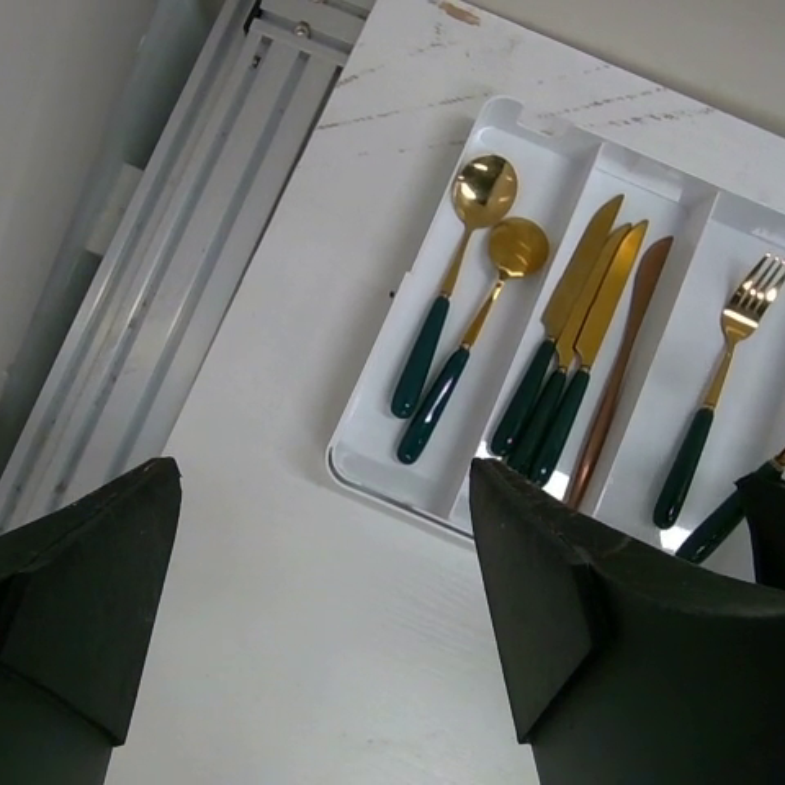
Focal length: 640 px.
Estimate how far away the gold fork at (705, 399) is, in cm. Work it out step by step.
Physical span ≈ 18.9 cm
Edges: (652, 515), (773, 255)
Span in the image = √((773 - 652)² + (515 - 255)²) = 287 px
Distance = focal length · physical span / span in the image = 640 · 18.9 / 287 = 42.1 cm
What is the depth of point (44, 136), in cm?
38.4
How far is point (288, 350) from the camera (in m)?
0.426
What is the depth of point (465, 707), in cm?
40.6
